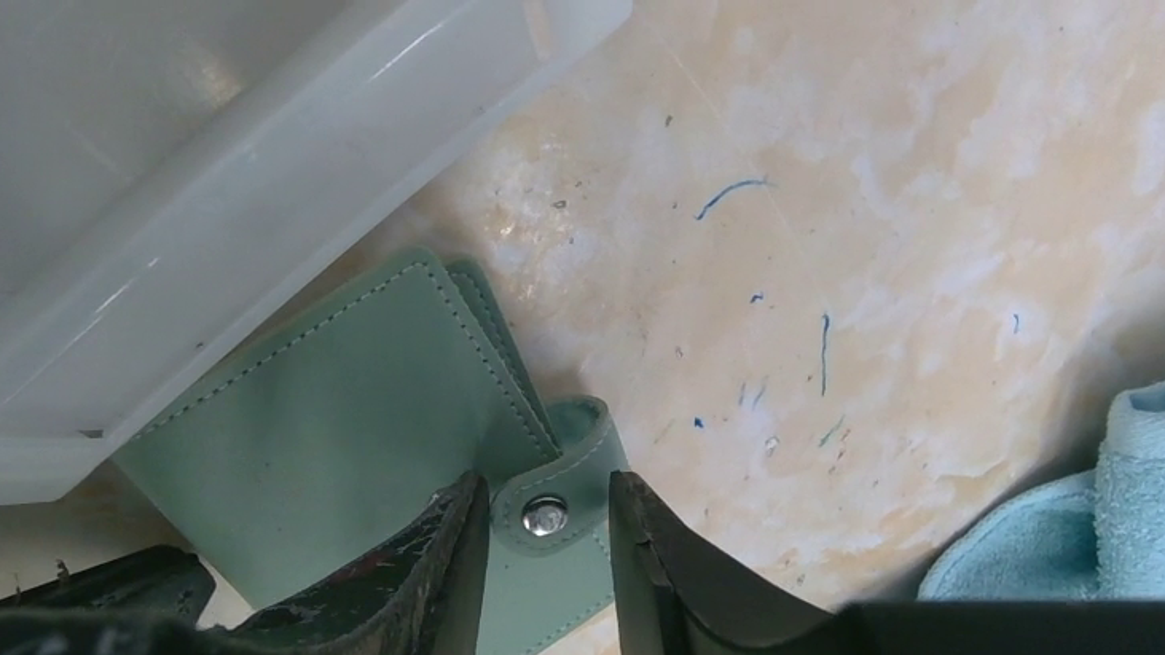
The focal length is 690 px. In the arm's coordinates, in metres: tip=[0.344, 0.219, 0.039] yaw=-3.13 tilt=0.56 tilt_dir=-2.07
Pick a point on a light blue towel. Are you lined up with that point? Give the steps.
Light blue towel: pixel (1124, 533)
Where the gripper would land: (551, 481)
Error right in the picture ≈ 0.184 m
Error up in the picture ≈ -0.047 m
Picture right, in the arm's axes = (cos(yaw), sin(yaw)) = (cos(-3.13), sin(-3.13)) = (-1.000, -0.012)
Picture up, in the arm's axes = (-sin(yaw), cos(yaw)) = (0.012, -1.000)
Move = error right × picture right + error up × picture up = 0.184 × (-1.000, -0.012) + (-0.047) × (0.012, -1.000) = (-0.185, 0.045) m
Target = tip + move = (0.344, 0.219) + (-0.185, 0.045) = (0.159, 0.264) m
Length of the move = √((-0.185)² + 0.045²) = 0.190 m
Lined up (within 0.02 m)? 0.190 ≥ 0.02, so no
